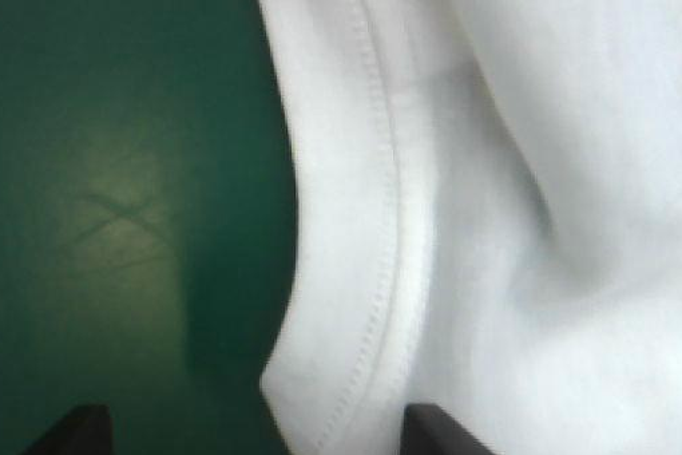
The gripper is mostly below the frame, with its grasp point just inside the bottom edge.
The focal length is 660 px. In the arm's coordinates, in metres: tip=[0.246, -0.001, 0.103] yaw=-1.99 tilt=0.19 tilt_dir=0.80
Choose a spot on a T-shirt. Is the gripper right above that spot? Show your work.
T-shirt: at (490, 137)
Where the gripper would land: (274, 410)
Error right in the image: about 0.039 m
Error up in the image: about 0.053 m
Image right, in the arm's axes = (cos(yaw), sin(yaw)) = (cos(-1.99), sin(-1.99)) = (-0.407, -0.913)
Image up, in the arm's axes = (-sin(yaw), cos(yaw)) = (0.913, -0.407)
Move = error right * image right + error up * image up = 0.039 * (-0.407, -0.913) + 0.053 * (0.913, -0.407) = (0.033, -0.057) m
Target = tip + move = (0.246, -0.001) + (0.033, -0.057) = (0.279, -0.058) m
Distance to move = sqrt(0.033^2 + (-0.057)^2) = 0.066 m
Lined up (within 0.02 m)? 0.066 >= 0.02, so no
